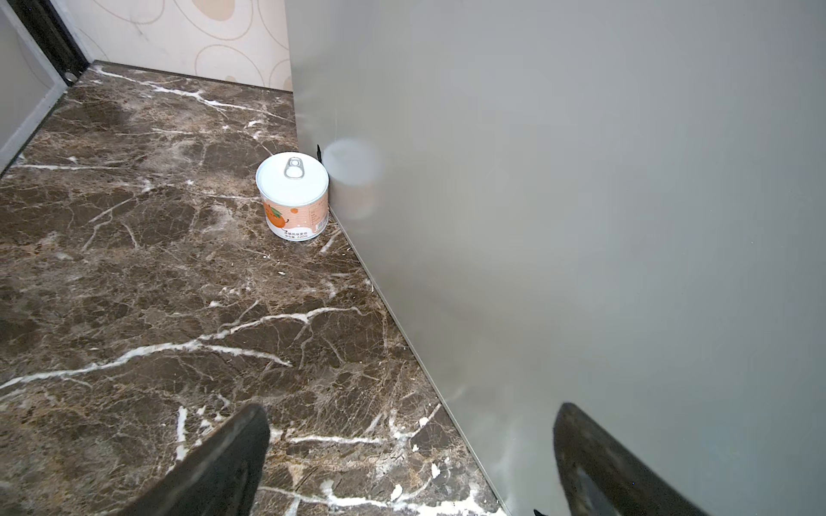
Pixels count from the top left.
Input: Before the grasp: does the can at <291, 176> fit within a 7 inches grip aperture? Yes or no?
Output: yes
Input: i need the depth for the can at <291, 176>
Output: The distance between the lens and the can at <291, 176> is 12.7 inches.
